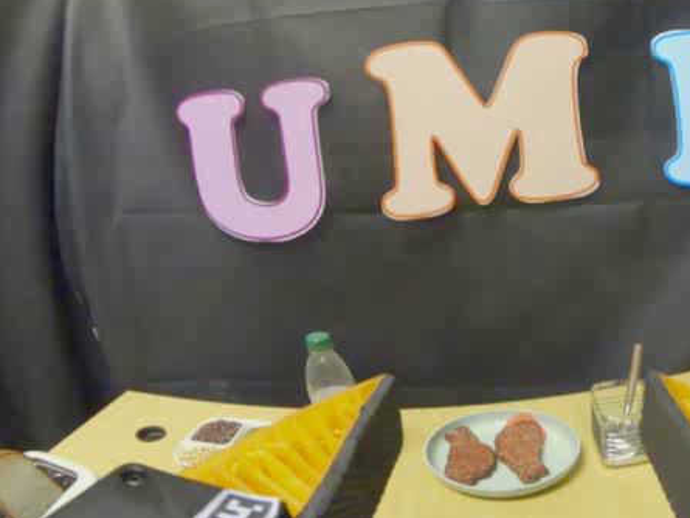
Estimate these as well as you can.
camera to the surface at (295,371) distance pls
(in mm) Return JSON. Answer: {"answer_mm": 956}
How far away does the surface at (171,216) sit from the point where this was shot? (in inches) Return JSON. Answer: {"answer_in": 37.4}
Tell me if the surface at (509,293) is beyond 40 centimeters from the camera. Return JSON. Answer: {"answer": true}
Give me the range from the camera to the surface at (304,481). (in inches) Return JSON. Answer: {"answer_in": 4.0}
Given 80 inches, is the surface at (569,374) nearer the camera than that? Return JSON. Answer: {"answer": true}
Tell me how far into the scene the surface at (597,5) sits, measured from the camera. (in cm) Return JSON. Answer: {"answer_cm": 65.1}
